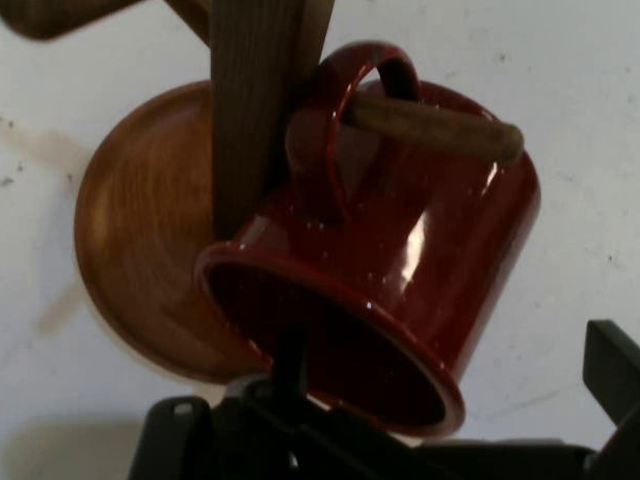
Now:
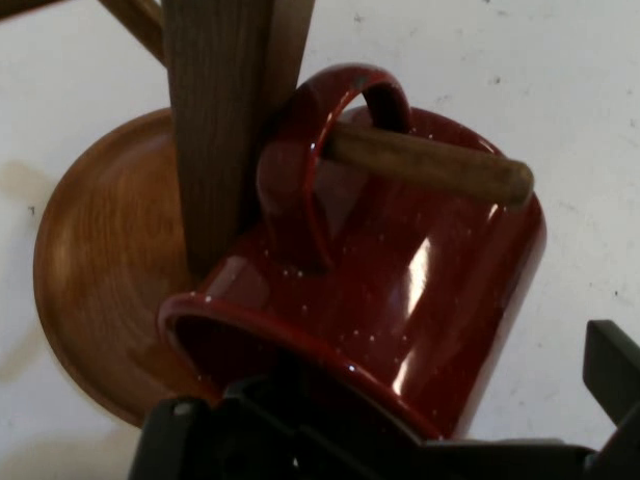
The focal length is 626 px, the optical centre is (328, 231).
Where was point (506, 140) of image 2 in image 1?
[510, 115]
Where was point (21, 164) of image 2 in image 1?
[59, 135]
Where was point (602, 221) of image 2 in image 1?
[598, 192]
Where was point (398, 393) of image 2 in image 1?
[408, 327]
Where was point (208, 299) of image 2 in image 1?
[242, 247]
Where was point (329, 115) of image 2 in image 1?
[349, 86]
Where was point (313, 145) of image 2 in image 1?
[334, 113]
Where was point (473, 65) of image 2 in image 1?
[479, 43]
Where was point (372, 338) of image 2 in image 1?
[384, 280]
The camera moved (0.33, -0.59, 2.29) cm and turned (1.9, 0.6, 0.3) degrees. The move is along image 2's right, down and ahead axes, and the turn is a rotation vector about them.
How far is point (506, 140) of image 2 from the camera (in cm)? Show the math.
In image 1: (510, 115)
Lens distortion: small
Corrected for the turn = (510, 115) rotated by (-1.9, -0.6, -0.3) degrees = (501, 136)
Shift in x = 501 − 506 = -5 px, too small to triangulate
Depth by eye ≈ 32.5 cm
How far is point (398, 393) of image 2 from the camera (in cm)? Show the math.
In image 1: (408, 327)
Lens distortion: small
Corrected for the turn = (408, 327) rotated by (-1.9, -0.6, -0.3) degrees = (402, 348)
Shift in y = 348 − 393 = -45 px
Pixels from centre = 348 − 231 = 117 px
Depth = (focal length × move down − pixels from centre × move ahead) ÷ shift = (626 × (-0.59) − 117 × 2.29) ÷ (-45) = (-369.34 − 267.93) ÷ (-45) = -637.27 ÷ (-45) = 14.2 cm
